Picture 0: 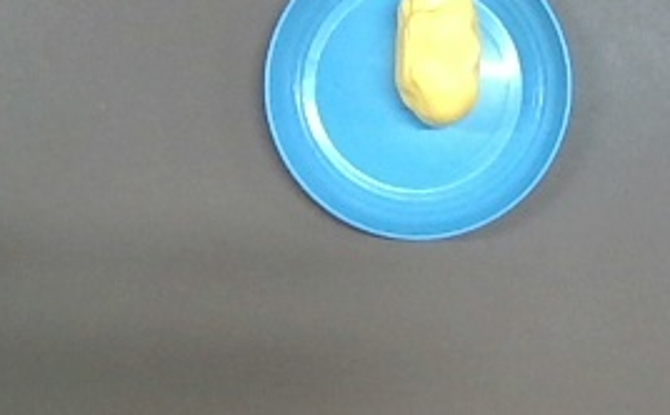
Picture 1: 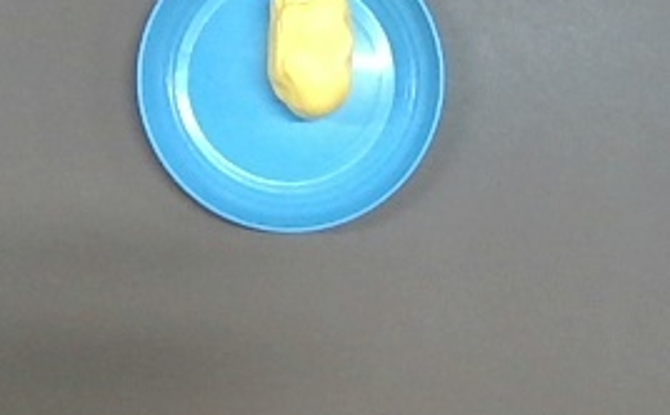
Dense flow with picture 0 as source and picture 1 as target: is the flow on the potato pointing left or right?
Left
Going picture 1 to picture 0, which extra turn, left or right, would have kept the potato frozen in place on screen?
Right
